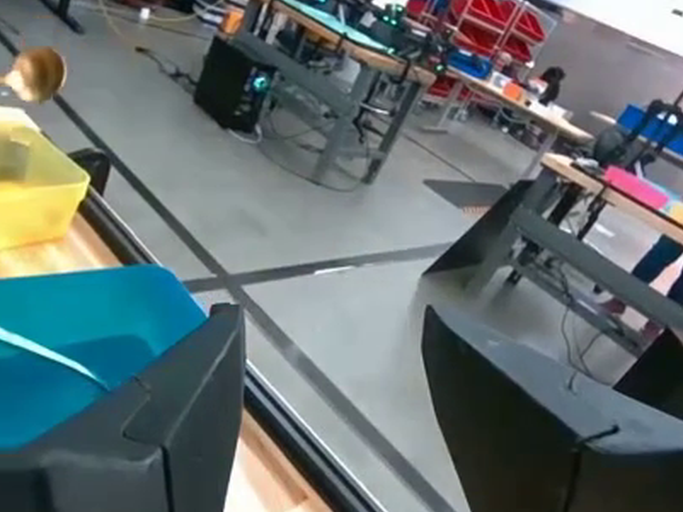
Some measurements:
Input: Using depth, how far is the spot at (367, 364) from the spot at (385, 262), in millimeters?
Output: Straight line: 906 mm.
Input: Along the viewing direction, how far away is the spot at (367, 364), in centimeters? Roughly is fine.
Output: Roughly 209 cm.
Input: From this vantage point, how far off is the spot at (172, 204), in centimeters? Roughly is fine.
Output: Roughly 245 cm.
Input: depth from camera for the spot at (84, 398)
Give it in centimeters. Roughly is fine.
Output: Maybe 39 cm.
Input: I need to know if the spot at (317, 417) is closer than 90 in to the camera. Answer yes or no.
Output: Yes
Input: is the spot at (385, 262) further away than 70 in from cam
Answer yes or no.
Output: Yes
